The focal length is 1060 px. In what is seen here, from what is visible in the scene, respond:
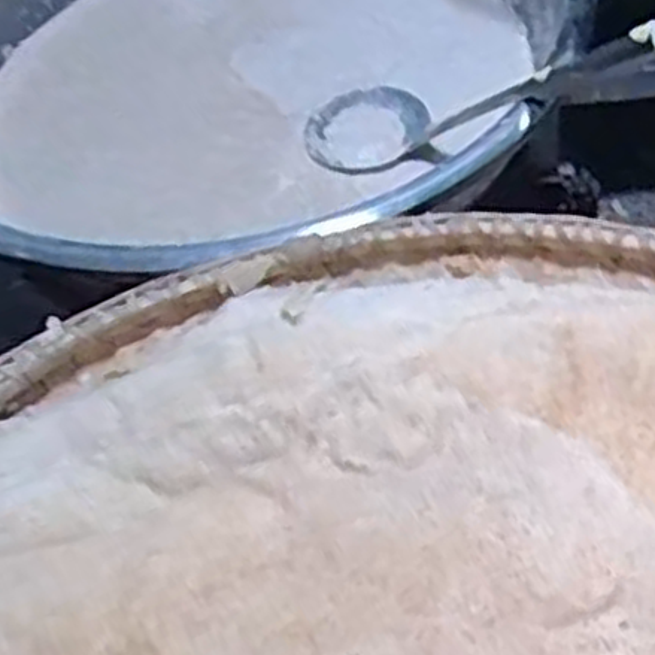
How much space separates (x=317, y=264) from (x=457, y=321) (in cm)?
11.9

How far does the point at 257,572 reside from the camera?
0.573 metres

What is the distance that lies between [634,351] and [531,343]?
6.0 centimetres

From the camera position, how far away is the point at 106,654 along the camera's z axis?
552 mm

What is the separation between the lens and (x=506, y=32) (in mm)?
979

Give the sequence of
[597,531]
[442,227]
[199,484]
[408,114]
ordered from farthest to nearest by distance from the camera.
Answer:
[408,114], [442,227], [199,484], [597,531]

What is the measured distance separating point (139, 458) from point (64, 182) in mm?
391

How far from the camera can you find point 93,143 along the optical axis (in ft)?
3.198

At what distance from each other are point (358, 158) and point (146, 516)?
43.8 centimetres

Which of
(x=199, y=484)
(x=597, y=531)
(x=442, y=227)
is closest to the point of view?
(x=597, y=531)

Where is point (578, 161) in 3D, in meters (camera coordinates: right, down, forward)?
(0.281, -0.185, 1.159)

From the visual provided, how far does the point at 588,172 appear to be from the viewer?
117.0cm

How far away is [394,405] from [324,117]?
1.438ft

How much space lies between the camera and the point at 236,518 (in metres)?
0.594

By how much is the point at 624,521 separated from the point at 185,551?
0.765 ft

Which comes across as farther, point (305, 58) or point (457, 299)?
point (305, 58)

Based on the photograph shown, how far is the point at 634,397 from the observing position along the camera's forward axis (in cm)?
58.6

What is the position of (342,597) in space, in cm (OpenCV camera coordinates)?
(0.9, 13.8, 55.7)

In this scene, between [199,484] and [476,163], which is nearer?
[199,484]

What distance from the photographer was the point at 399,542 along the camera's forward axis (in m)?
0.565

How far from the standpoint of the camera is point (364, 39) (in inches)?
40.37

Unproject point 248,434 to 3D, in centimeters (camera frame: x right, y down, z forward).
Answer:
(-4.3, 6.0, 60.9)

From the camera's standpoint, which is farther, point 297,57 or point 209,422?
point 297,57
